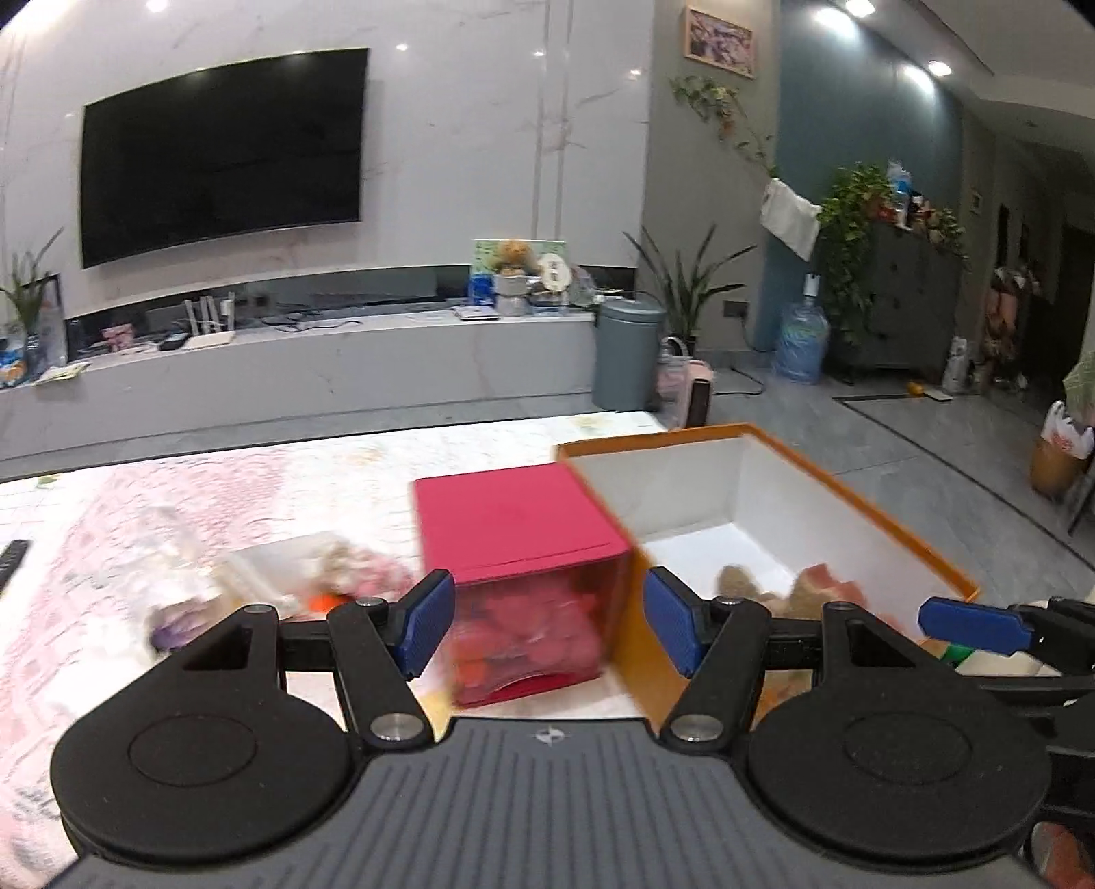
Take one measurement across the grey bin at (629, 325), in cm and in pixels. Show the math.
Actual span ≈ 21.9 cm
Opposite edges: (596, 348), (657, 357)
Apparent span = √((657 − 596)² + (357 − 348)²) = 62 px
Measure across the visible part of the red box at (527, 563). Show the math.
Actual span ≈ 15.6 cm
Opposite edges: (512, 469), (549, 689)
Apparent span = √((549 − 512)² + (689 − 469)²) = 223 px
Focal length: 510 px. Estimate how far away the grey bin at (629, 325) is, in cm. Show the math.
Depth = focal length × actual span / apparent span = 510 × 21.9 / 62 = 180.1 cm
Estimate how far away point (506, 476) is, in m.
0.356
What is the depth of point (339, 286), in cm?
174.5
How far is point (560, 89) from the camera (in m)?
1.607
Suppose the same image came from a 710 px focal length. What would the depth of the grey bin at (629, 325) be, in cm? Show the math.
Depth = focal length × actual span / apparent span = 710 × 21.9 / 62 = 250.8 cm
